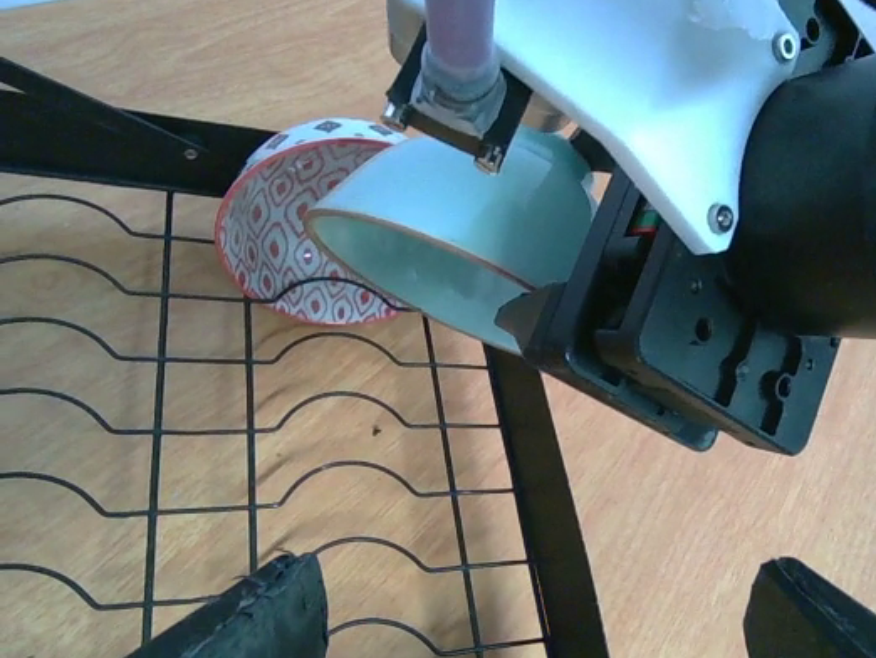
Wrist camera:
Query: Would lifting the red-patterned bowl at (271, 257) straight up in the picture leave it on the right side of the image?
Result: no
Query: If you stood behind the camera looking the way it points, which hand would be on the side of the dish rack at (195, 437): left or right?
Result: left
